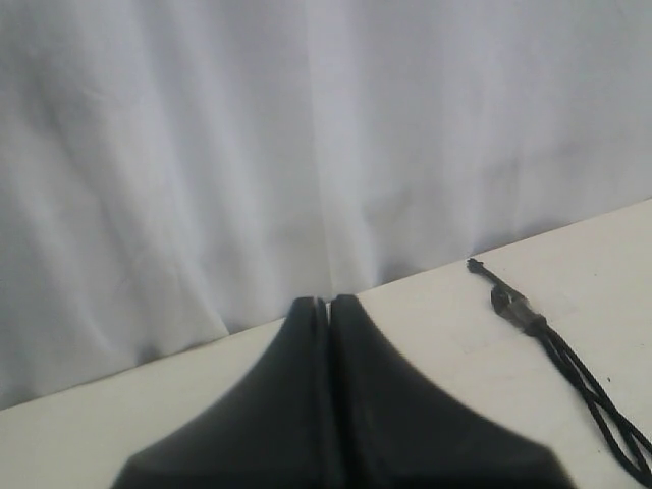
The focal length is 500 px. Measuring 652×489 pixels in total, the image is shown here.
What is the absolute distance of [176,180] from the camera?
19.01 inches

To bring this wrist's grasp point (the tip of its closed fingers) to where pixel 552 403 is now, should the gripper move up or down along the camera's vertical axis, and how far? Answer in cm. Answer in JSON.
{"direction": "down", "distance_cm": 14.0}

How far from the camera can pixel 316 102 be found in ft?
1.611

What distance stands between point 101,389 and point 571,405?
0.490 metres

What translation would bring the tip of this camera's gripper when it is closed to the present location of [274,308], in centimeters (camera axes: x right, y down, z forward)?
(-6.4, 7.5, 49.7)

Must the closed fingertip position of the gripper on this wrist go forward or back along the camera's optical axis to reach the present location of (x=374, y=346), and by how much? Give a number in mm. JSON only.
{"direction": "back", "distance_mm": 30}

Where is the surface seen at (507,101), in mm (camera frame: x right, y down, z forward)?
(201, -132, 556)

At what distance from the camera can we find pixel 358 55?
1.568 feet

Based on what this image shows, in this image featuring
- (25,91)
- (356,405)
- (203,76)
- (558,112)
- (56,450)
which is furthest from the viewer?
(558,112)

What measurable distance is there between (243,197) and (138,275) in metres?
0.132

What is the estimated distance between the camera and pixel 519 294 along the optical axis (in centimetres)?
58.1

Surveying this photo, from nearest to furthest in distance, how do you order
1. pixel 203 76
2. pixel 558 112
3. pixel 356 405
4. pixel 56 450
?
pixel 356 405
pixel 203 76
pixel 56 450
pixel 558 112

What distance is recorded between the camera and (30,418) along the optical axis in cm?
54.9

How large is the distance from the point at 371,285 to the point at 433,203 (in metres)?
0.132

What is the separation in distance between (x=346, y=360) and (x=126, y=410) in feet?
1.753

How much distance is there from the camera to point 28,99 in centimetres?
38.6

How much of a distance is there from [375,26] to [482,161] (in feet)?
0.711

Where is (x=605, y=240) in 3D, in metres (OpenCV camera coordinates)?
(0.363, 0.025, 0.656)

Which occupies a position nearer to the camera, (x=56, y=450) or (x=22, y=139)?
(x=22, y=139)

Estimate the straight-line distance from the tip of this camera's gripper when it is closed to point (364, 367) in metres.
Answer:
0.038

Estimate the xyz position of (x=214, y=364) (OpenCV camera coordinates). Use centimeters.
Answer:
(-12.7, 16.3, 57.6)

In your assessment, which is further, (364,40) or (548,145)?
(548,145)

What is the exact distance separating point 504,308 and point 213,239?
335 mm

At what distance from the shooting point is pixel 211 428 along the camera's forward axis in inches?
2.52

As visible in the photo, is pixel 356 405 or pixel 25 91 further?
pixel 25 91

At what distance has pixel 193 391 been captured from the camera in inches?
21.60

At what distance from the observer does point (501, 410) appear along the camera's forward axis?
47.9cm
